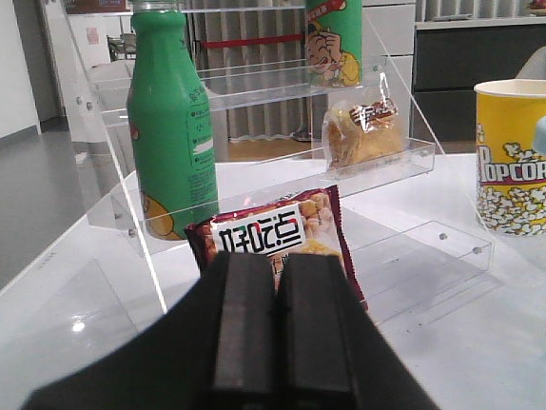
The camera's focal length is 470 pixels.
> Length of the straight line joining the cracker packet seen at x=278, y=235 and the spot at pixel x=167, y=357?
approx. 30.2 cm
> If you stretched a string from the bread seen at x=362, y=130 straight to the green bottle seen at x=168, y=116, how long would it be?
approx. 22.0 cm
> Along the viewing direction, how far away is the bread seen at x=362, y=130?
approx. 48.6 cm
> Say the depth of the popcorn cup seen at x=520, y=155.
approx. 52.9 cm
